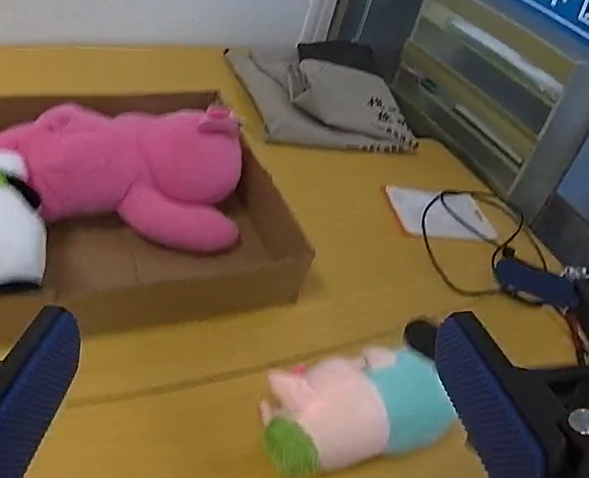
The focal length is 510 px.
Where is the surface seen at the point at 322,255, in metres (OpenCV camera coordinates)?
(0.036, 0.021, 0.657)

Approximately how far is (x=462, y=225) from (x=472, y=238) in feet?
0.096

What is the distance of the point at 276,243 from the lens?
60.7cm

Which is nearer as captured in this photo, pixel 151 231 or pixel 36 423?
pixel 36 423

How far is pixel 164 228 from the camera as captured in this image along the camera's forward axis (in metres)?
0.555

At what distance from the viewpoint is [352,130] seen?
34.70 inches

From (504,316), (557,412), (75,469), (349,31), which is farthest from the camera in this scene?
(349,31)

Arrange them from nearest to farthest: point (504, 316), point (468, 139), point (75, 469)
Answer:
point (75, 469) → point (504, 316) → point (468, 139)

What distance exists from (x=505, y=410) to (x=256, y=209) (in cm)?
57.5

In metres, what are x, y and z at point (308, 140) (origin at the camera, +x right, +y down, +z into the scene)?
(0.024, -0.166, 0.845)

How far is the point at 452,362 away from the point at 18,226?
397 millimetres

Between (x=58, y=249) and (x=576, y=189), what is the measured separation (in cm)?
79.6

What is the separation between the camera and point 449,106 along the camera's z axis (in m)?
0.996

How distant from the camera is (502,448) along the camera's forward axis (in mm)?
77

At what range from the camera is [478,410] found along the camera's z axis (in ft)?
0.288

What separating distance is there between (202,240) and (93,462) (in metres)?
0.279

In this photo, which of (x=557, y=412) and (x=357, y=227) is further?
(x=357, y=227)

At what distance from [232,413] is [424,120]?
815 millimetres

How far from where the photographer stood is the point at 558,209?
81.5 centimetres

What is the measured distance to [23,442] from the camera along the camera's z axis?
7.5 centimetres

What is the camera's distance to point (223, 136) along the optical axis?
587 millimetres

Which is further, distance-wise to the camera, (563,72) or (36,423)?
(563,72)

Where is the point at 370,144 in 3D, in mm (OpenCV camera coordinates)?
(136, -166, 885)
